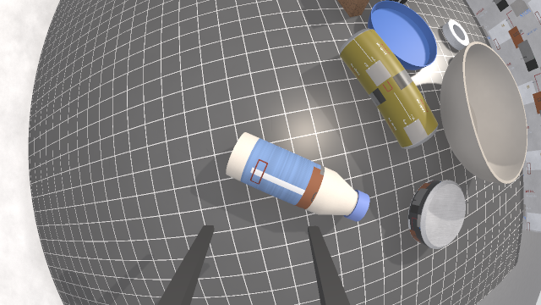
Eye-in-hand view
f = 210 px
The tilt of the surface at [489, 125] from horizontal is 46°.
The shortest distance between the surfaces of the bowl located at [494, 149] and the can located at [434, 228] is 0.022 metres.
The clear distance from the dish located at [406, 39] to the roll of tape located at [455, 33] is 0.059 metres.
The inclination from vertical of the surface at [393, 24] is 90°.
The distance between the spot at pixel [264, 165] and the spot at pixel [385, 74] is 0.149 metres.
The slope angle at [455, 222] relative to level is 0°.
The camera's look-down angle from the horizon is 85°.
